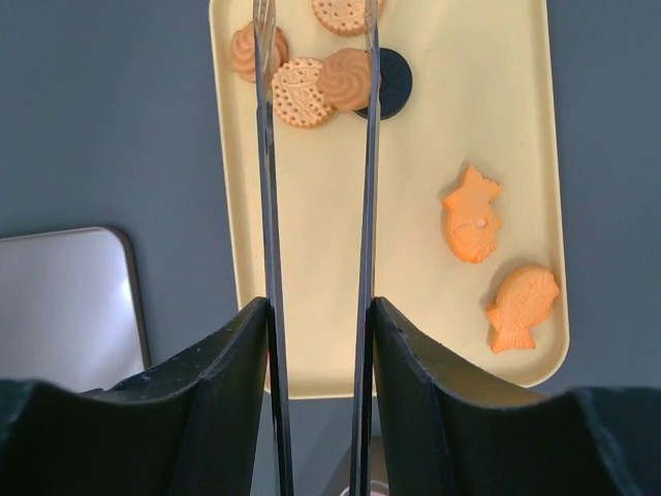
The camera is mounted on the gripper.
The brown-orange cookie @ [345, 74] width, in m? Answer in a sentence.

From the image, the width of the brown-orange cookie @ [345, 74] is estimated at 0.035 meters.

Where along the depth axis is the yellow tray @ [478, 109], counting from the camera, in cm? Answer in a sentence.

The yellow tray @ [478, 109] appears at a camera distance of 27.1 centimeters.

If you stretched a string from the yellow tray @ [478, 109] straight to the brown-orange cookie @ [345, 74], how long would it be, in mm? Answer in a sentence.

A string stretched from the yellow tray @ [478, 109] to the brown-orange cookie @ [345, 74] would measure 93 millimeters.

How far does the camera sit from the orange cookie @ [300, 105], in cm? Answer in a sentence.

From the lens, the orange cookie @ [300, 105] is about 27.5 centimeters away.

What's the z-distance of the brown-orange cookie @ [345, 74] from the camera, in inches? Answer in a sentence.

The brown-orange cookie @ [345, 74] has a depth from the camera of 10.3 inches.

